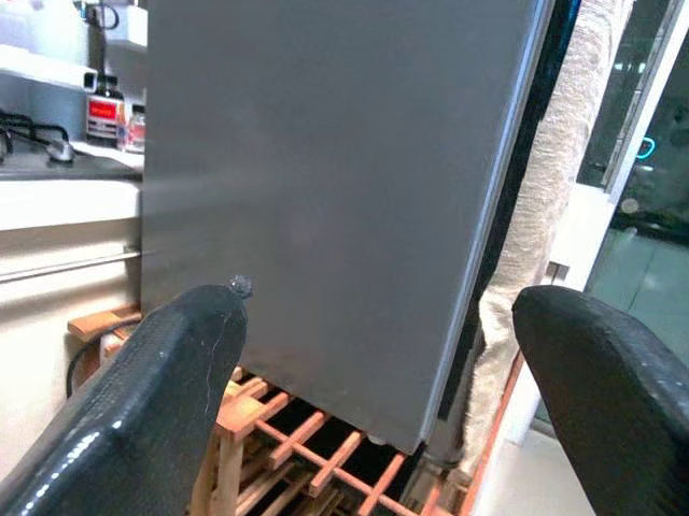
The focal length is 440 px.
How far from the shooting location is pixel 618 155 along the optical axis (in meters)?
1.097

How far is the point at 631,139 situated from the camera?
1.071 m

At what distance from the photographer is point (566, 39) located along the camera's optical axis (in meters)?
0.290

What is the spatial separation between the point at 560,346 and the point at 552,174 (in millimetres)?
260

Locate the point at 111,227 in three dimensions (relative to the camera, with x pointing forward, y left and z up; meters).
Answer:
(0.530, 0.300, 0.041)

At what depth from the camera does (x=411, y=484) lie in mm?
416

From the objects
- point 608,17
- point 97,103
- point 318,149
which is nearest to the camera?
point 608,17

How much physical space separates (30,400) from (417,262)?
1.624ft

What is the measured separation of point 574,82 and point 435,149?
104mm

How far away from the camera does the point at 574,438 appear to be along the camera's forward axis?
0.075 meters

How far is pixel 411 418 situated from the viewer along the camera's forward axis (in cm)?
40.2

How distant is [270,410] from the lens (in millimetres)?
440

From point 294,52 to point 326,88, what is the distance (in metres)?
0.047

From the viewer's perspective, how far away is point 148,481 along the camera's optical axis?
0.193 ft

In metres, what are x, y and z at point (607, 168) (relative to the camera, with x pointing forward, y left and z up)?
(1.118, -0.666, 0.240)

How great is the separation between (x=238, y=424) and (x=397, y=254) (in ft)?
0.738

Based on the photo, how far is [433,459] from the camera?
1.323ft

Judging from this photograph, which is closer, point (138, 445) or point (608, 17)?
point (138, 445)

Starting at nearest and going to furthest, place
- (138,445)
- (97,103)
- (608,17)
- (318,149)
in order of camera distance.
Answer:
(138,445) → (608,17) → (318,149) → (97,103)

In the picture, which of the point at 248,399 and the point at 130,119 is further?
the point at 130,119

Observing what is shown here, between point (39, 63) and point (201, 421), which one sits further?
point (39, 63)

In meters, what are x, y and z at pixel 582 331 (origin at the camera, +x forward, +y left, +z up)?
(0.076, -0.041, -0.013)

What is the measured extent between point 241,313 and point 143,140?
491mm
